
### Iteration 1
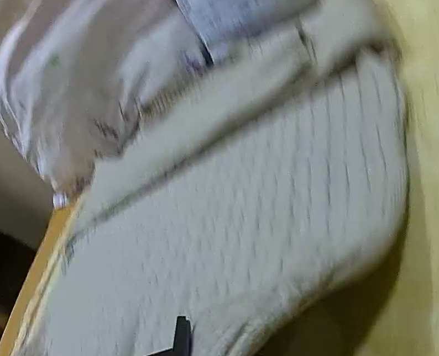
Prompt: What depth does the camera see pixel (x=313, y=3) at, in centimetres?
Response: ~37.4 cm.


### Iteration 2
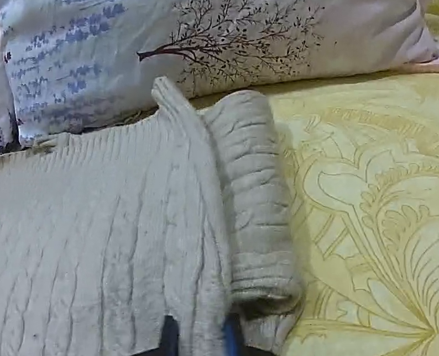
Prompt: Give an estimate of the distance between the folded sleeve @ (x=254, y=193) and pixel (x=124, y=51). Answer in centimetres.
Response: ~16.8 cm.

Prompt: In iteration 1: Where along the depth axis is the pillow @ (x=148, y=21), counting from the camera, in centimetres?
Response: ~48.3 cm.

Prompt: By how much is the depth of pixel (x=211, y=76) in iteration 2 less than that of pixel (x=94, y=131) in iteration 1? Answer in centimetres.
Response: 32.2 cm.

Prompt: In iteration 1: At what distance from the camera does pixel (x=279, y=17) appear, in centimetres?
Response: ~39.6 cm.

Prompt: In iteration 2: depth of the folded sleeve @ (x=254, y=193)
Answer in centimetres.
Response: ~15.3 cm.

